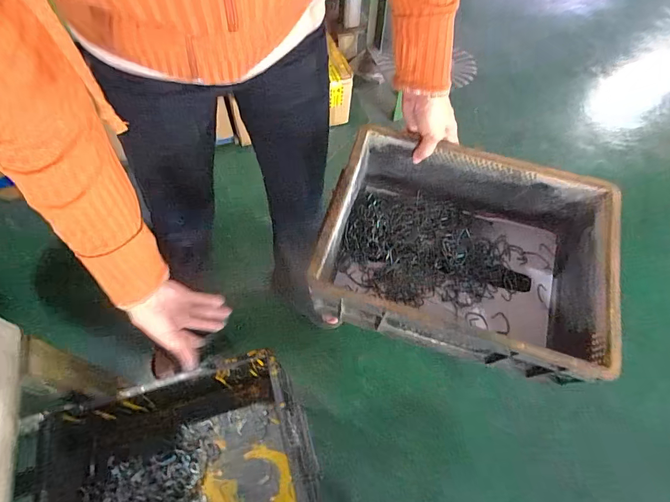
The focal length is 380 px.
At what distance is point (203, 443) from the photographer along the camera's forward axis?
0.612 meters

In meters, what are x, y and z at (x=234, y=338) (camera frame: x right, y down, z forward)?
(-0.276, 0.240, 1.039)

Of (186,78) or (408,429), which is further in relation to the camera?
(408,429)

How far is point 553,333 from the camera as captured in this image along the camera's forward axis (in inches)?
20.09

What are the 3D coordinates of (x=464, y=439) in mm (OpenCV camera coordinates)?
(314, 459, 920)

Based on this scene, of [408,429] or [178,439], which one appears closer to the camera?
[178,439]

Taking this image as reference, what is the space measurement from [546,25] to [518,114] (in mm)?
533

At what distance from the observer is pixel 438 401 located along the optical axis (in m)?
0.962

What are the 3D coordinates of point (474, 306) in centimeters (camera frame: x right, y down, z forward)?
(19.1, 7.6, 51.7)

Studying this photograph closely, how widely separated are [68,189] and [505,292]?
526 millimetres

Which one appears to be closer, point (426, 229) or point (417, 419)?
point (426, 229)

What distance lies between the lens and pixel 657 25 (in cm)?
201.2

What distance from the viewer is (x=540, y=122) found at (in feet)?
5.102

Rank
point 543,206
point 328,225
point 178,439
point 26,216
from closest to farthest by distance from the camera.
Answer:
point 328,225 < point 543,206 < point 178,439 < point 26,216

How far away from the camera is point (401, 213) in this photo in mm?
565

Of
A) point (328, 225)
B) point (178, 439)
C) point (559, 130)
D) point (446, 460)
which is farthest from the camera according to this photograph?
point (559, 130)

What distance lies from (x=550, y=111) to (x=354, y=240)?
1468 millimetres

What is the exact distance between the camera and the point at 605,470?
93.5 cm

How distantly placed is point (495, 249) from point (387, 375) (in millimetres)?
573

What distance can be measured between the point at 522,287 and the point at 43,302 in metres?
1.302

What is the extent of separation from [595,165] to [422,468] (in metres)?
1.277

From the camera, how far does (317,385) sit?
101.0 cm

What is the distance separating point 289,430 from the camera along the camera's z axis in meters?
0.524
